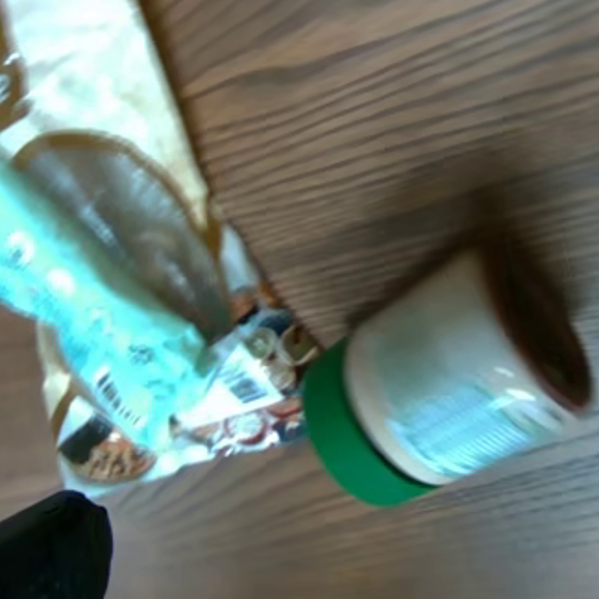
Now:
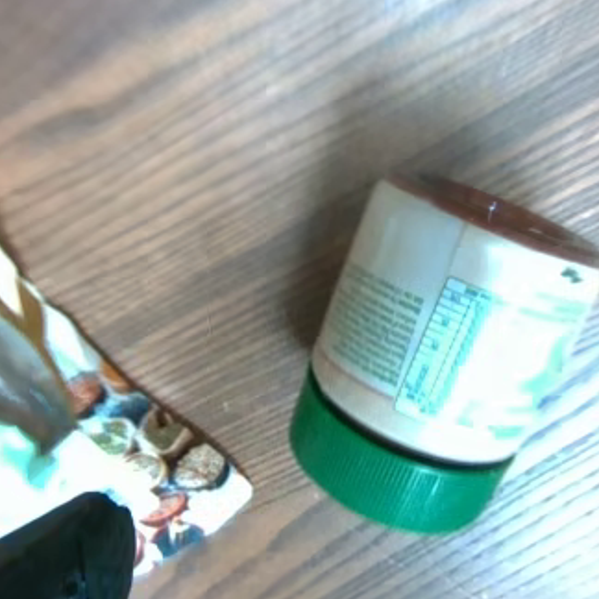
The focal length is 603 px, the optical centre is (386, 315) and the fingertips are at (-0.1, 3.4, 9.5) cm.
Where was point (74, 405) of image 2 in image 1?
[236, 312]
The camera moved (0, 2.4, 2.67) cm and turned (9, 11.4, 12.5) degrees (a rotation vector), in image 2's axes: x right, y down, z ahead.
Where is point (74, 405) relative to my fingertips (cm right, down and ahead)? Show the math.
Match in image 1: (236, 312)
Lens distortion: small
With the camera's turn undone = (236, 312) rotated by (-9, -11.4, -12.5) degrees = (111, 460)
Parallax in y = 460 - 405 = 55 px
Pixels from centre = 460 - 315 = 145 px
Depth = (focal length × move down - pixels from centre × move ahead) / parallax = (603 × 2.4 - 145 × 2.67) / 55 = (1447.2 - 387.15) / 55 = 1060.05 / 55 = 19.3 cm
Right of the camera = (x - centre x) × depth / focal length = (74 - 386) × 19.3 / 603 = -10.0 cm
Down from the camera = (y - centre y) × depth / focal length = (405 - 315) × 19.3 / 603 = 2.9 cm
Offset = (right, down, depth) - fingertips = (-10.0, 2.9, 19.3) - (-0.1, 3.4, 9.5) = (-9.9, -0.5, 9.8) cm
Between the fingers? no
